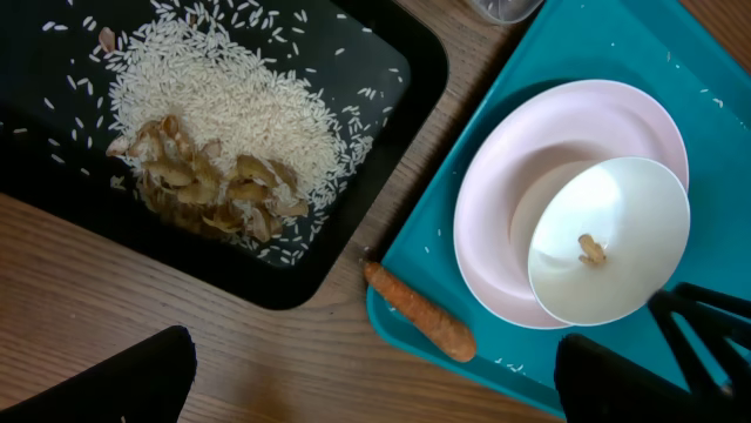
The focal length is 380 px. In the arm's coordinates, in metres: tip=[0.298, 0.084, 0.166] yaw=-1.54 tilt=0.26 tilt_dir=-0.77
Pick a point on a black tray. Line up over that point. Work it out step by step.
Black tray: pixel (48, 183)
Where the gripper would land: (327, 194)
Offset right in the picture ≈ -0.163 m
Offset up in the picture ≈ 0.014 m
Picture right, in the arm's axes = (cos(yaw), sin(yaw)) = (cos(-1.54), sin(-1.54)) = (0.031, -1.000)
Picture up, in the arm's axes = (-sin(yaw), cos(yaw)) = (1.000, 0.031)
Move = offset right × picture right + offset up × picture up = -0.163 × (0.031, -1.000) + 0.014 × (1.000, 0.031) = (0.009, 0.163) m
Target = tip + move = (0.298, 0.084) + (0.009, 0.163) = (0.307, 0.247) m
Distance to move = √(0.009² + 0.163²) = 0.163 m
Lined up already (within 0.02 m)? 0.163 ≥ 0.02, so no
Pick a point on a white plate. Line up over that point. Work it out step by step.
White plate: pixel (593, 119)
Where the gripper would land: (327, 194)
Offset right in the picture ≈ 0.185 m
Offset up in the picture ≈ 0.051 m
Picture right, in the arm's axes = (cos(yaw), sin(yaw)) = (cos(-1.54), sin(-1.54)) = (0.031, -1.000)
Picture up, in the arm's axes = (-sin(yaw), cos(yaw)) = (1.000, 0.031)
Move = offset right × picture right + offset up × picture up = 0.185 × (0.031, -1.000) + 0.051 × (1.000, 0.031) = (0.057, -0.183) m
Target = tip + move = (0.298, 0.084) + (0.057, -0.183) = (0.355, -0.099) m
Distance to move = √(0.057² + (-0.183)²) = 0.192 m
Lined up already (within 0.02 m)? 0.192 ≥ 0.02, so no
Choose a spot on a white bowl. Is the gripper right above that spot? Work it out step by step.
White bowl: pixel (622, 205)
Where the gripper would land: (327, 194)
Offset right in the picture ≈ 0.220 m
Offset up in the picture ≈ -0.012 m
Picture right, in the arm's axes = (cos(yaw), sin(yaw)) = (cos(-1.54), sin(-1.54)) = (0.031, -1.000)
Picture up, in the arm's axes = (-sin(yaw), cos(yaw)) = (1.000, 0.031)
Move = offset right × picture right + offset up × picture up = 0.220 × (0.031, -1.000) + (-0.012) × (1.000, 0.031) = (-0.005, -0.220) m
Target = tip + move = (0.298, 0.084) + (-0.005, -0.220) = (0.293, -0.136) m
Distance to move = √((-0.005)² + (-0.220)²) = 0.220 m
Lined up (within 0.02 m)? 0.220 ≥ 0.02, so no
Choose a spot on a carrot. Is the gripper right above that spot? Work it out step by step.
Carrot: pixel (447, 333)
Where the gripper would land: (327, 194)
Offset right in the picture ≈ 0.081 m
Offset up in the picture ≈ -0.099 m
Picture right, in the arm's axes = (cos(yaw), sin(yaw)) = (cos(-1.54), sin(-1.54)) = (0.031, -1.000)
Picture up, in the arm's axes = (-sin(yaw), cos(yaw)) = (1.000, 0.031)
Move = offset right × picture right + offset up × picture up = 0.081 × (0.031, -1.000) + (-0.099) × (1.000, 0.031) = (-0.096, -0.084) m
Target = tip + move = (0.298, 0.084) + (-0.096, -0.084) = (0.202, 0.000) m
Distance to move = √((-0.096)² + (-0.084)²) = 0.128 m
Lined up (within 0.02 m)? 0.128 ≥ 0.02, so no
